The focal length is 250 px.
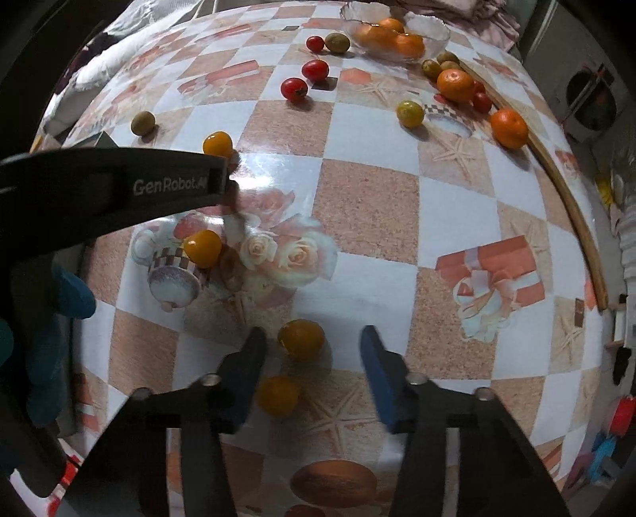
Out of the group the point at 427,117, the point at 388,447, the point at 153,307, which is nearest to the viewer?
the point at 388,447

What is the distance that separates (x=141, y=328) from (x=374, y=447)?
16.5 centimetres

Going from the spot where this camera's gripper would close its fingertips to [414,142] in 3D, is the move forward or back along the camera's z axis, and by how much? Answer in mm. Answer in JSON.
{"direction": "forward", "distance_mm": 23}

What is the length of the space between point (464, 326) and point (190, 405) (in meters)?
0.144

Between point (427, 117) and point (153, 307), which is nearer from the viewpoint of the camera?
point (153, 307)

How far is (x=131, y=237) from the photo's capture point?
0.486ft

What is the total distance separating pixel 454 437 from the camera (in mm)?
108

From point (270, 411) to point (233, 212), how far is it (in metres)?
0.117

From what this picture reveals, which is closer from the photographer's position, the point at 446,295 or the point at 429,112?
the point at 446,295

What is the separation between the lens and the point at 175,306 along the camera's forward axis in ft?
0.443

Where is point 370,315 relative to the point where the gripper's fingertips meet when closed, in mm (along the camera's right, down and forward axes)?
(31, -12, -1)

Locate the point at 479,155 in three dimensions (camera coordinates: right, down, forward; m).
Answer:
(0.137, -0.095, 0.149)

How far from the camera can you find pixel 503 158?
0.486 ft

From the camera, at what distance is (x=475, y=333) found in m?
0.122

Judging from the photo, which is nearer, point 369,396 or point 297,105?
point 369,396

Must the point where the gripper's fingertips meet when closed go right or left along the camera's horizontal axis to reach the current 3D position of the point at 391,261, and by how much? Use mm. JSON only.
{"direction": "right", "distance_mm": 44}

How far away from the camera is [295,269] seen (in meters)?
0.136

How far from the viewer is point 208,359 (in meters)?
0.127

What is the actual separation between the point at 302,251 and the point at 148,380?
13.5 centimetres

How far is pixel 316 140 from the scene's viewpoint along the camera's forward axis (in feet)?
0.509

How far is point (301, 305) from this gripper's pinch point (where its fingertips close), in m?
0.020

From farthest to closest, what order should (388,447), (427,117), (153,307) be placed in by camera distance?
1. (427,117)
2. (153,307)
3. (388,447)

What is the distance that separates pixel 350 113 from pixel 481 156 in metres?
0.113

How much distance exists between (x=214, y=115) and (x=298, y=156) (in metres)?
0.098

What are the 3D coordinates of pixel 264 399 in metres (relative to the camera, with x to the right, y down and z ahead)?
(-0.023, 0.062, 0.107)

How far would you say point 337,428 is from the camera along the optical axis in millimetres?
115

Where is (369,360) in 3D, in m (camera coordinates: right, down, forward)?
(0.025, 0.039, 0.100)
